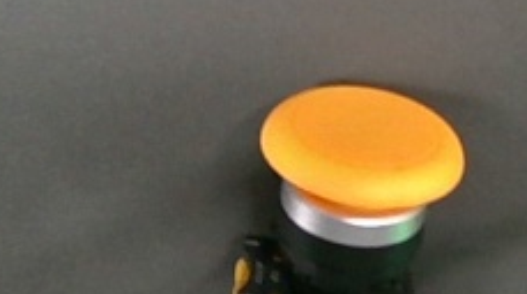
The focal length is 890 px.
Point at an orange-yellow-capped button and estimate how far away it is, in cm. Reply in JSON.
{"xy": [360, 148], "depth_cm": 17.1}
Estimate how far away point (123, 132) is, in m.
0.19
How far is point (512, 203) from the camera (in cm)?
20.0
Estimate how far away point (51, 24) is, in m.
0.18
